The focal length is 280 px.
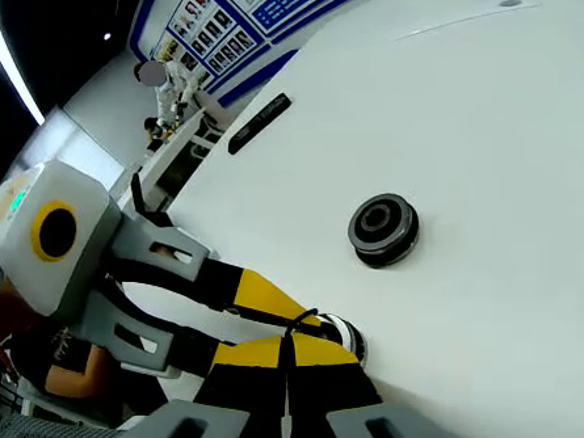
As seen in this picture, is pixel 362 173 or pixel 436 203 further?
pixel 362 173

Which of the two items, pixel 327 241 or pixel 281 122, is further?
pixel 281 122

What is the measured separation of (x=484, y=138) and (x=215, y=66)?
3454 mm

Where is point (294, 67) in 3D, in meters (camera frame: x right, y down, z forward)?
(0.008, -0.414, 0.681)

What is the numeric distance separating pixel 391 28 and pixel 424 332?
536 mm

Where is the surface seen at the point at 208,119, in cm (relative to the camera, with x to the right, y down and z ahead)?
(-65.7, -77.0, 200.6)

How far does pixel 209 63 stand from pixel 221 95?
0.524m

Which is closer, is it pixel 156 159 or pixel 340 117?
pixel 340 117

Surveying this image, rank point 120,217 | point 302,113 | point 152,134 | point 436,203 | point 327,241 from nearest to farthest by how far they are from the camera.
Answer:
point 120,217 < point 436,203 < point 327,241 < point 302,113 < point 152,134

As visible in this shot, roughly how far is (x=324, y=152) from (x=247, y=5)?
2.599 m

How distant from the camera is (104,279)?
126 millimetres

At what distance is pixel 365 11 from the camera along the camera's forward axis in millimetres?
682

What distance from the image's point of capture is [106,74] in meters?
3.180

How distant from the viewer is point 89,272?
0.366 feet

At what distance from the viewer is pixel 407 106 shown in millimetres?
238

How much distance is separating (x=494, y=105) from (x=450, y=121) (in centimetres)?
4.1

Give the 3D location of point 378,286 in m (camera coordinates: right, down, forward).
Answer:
(0.050, 0.039, 0.152)

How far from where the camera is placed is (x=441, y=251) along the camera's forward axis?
0.137 m

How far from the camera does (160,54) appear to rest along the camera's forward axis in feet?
10.101

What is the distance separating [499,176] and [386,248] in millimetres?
86

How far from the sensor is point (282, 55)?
241.2 cm

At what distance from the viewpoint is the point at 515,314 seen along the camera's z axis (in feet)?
0.293

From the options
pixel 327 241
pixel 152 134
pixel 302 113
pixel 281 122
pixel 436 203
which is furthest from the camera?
pixel 152 134
